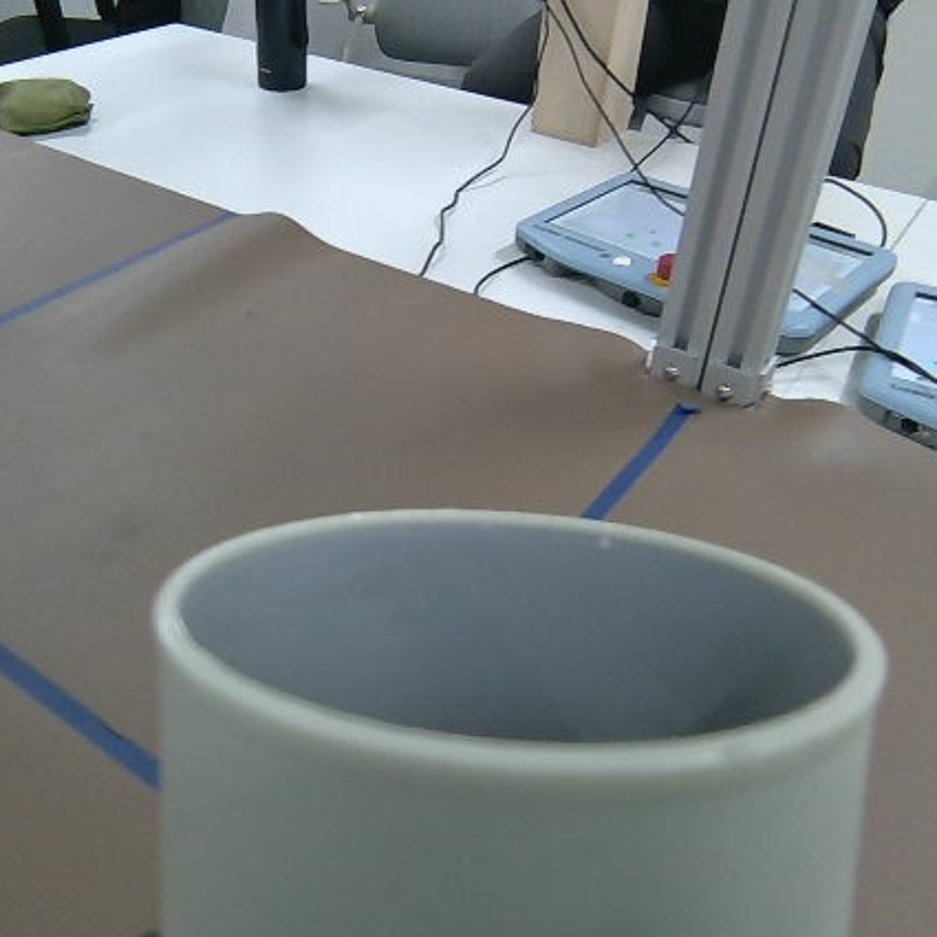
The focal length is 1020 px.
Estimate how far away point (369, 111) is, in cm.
135.8
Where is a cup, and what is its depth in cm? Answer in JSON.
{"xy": [660, 768], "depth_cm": 10.0}
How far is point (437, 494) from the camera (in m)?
0.526
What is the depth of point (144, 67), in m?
1.510
